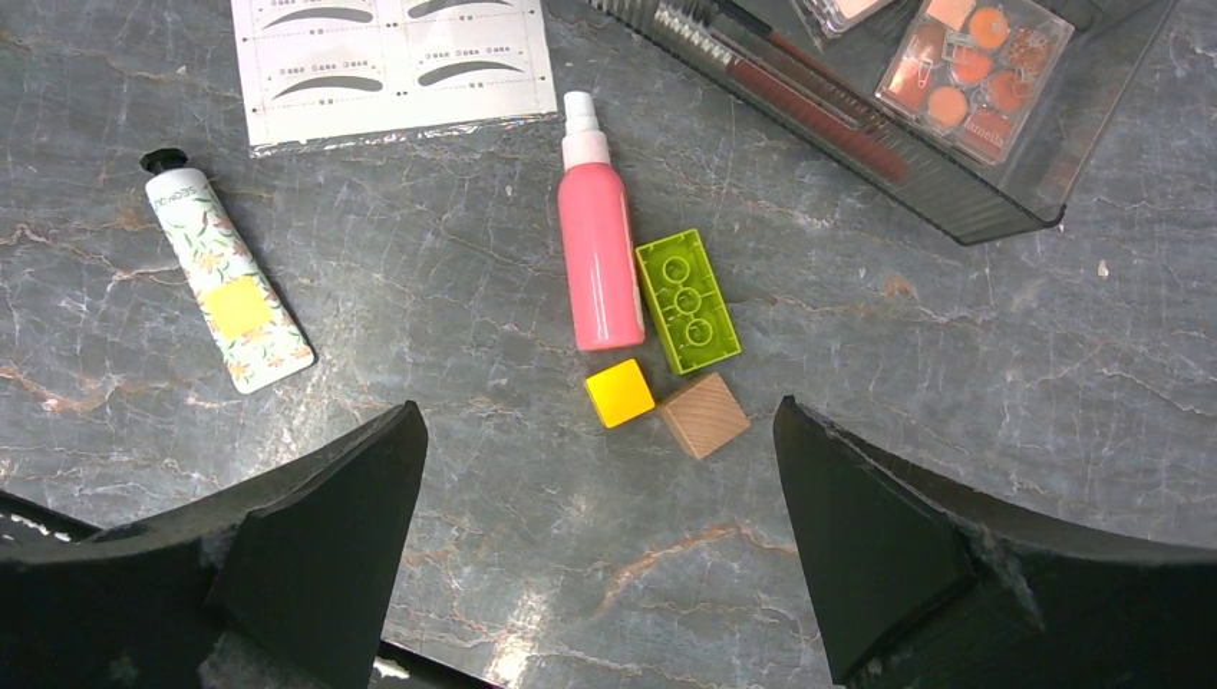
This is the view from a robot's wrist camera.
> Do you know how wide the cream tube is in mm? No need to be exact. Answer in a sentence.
The true width of the cream tube is 29 mm.
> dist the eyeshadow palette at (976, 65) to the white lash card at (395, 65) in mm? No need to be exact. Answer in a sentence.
The estimated distance from the white lash card to the eyeshadow palette is 276 mm.
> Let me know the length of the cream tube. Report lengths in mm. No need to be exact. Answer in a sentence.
The estimated length of the cream tube is 115 mm.
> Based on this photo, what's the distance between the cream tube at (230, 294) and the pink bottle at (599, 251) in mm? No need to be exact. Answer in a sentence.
A string stretched from the cream tube to the pink bottle would measure 171 mm.
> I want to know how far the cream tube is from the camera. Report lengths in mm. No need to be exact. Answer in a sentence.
The image puts the cream tube at a depth of 284 mm.
